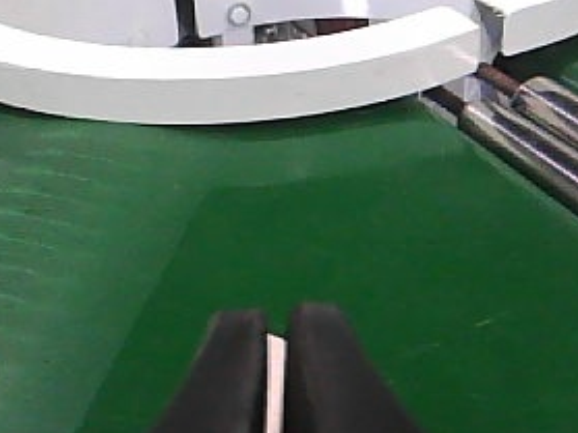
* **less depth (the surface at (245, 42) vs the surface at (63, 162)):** The surface at (63, 162)
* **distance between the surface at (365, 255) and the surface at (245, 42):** 70.7 cm
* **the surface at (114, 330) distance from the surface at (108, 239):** 7.0 cm
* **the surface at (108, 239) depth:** 52.7 cm
